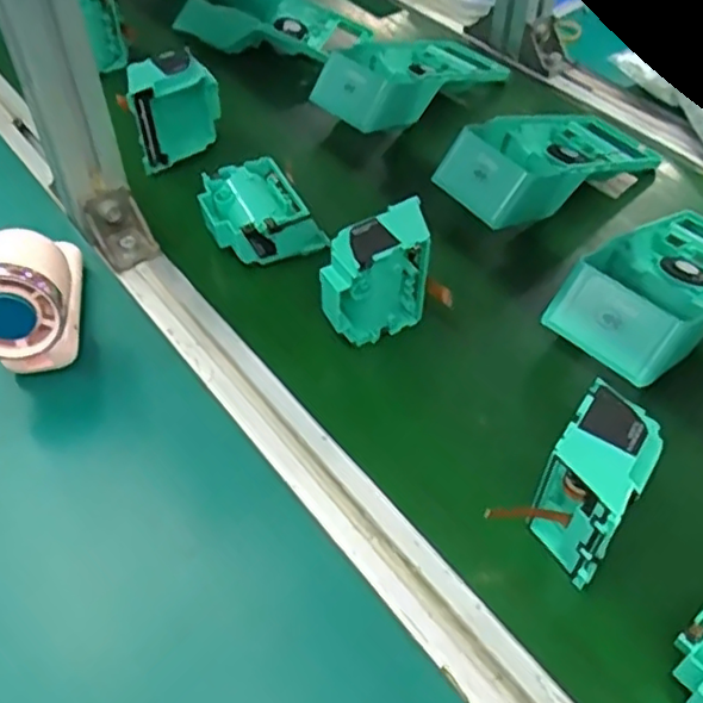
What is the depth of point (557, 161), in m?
0.557
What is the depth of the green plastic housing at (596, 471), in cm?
37.6
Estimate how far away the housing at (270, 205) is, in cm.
54.5
